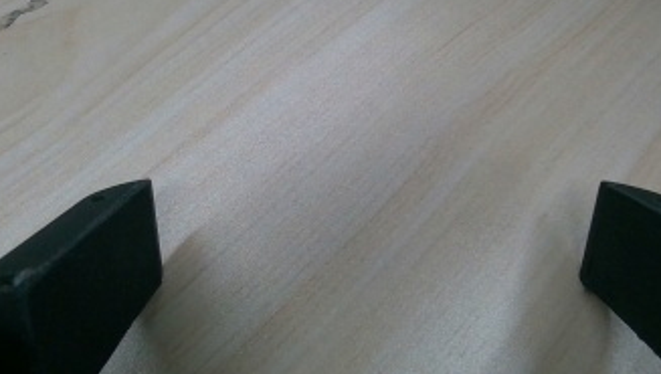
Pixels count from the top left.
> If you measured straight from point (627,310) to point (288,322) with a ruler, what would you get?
That's roughly 64 millimeters.
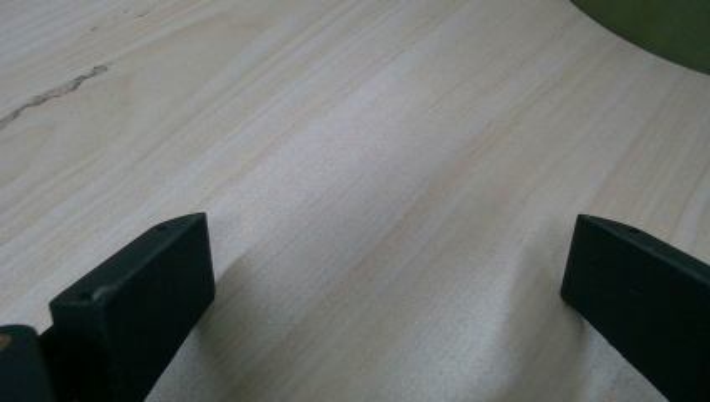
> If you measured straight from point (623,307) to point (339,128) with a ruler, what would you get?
That's roughly 90 millimeters.
